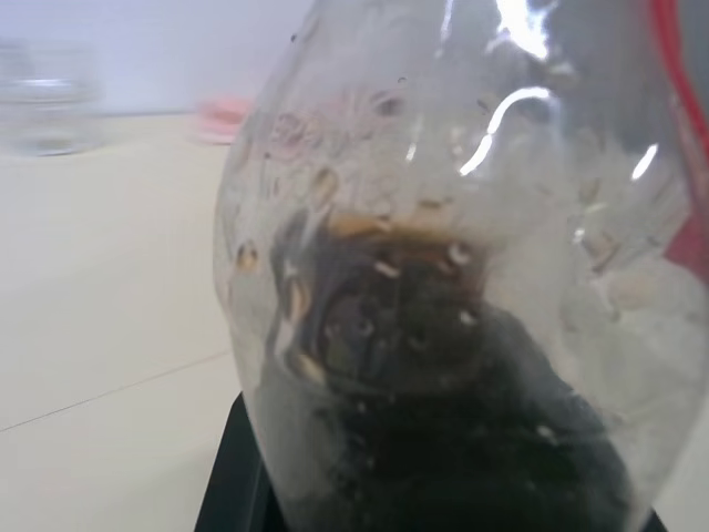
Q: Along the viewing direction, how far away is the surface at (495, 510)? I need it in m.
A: About 0.062 metres.
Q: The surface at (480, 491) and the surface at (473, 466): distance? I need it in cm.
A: Roughly 0.6 centimetres in a straight line.
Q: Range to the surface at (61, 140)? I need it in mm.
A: The depth is 400 millimetres.
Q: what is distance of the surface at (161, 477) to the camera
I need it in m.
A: The depth is 0.144 metres.
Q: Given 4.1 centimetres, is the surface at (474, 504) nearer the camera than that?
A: no
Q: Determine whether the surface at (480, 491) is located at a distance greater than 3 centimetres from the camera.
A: yes
